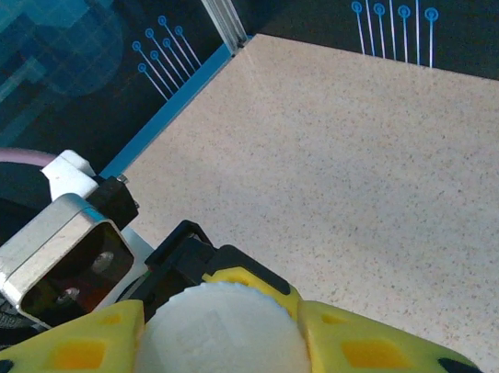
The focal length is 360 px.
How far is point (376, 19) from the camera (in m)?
0.52
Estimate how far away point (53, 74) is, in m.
0.63
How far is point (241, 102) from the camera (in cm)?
66.5
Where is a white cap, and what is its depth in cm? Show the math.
Position in the image: (221, 344)
Edge pixels: (140, 343), (305, 343)
Apparent span = 305 - 140 = 165 px
Real span ≈ 3.5 cm
Depth = focal length · real span / apparent span = 360 · 3.5 / 165 = 7.6 cm
